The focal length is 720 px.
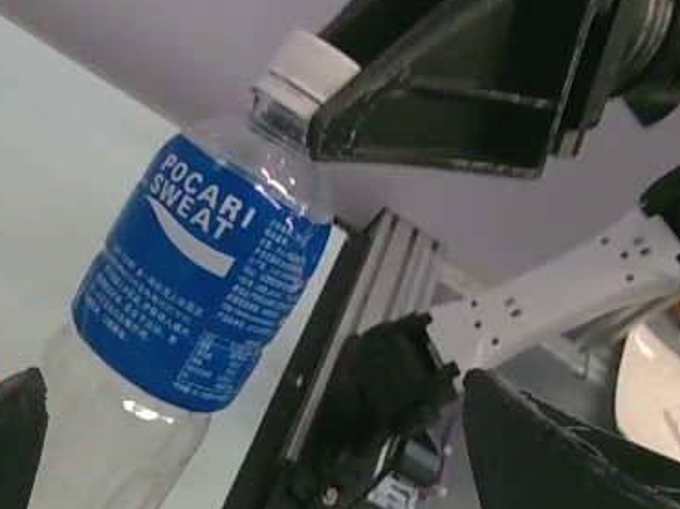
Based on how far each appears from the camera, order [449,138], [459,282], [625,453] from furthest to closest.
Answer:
[459,282]
[449,138]
[625,453]

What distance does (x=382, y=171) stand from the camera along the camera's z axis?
86.4 cm

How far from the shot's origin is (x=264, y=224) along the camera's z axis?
0.20 meters

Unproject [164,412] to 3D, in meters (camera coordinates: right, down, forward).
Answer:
(-0.053, 0.048, 0.211)

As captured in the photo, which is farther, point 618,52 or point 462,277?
point 462,277

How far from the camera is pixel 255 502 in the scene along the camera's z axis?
58.5 centimetres

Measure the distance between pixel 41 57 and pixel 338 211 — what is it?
1.292ft

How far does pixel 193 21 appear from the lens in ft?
2.63

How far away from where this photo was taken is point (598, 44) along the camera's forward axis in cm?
23.6

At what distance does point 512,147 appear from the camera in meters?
0.24

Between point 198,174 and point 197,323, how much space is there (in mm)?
43

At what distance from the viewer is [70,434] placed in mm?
219

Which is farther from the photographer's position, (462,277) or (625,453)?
(462,277)

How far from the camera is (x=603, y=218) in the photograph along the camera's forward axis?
0.83 meters

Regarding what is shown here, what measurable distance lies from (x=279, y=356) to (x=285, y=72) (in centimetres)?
49.8

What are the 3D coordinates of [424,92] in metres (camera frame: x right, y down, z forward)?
(0.025, -0.048, 0.222)

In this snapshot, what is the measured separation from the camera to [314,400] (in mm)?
669

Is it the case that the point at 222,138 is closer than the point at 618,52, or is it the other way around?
the point at 222,138

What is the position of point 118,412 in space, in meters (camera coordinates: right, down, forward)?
(-0.068, 0.049, 0.212)

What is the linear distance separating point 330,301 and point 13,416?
64.7cm

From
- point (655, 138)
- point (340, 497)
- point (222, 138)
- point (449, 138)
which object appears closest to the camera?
point (222, 138)

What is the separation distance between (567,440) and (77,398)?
16.2 cm
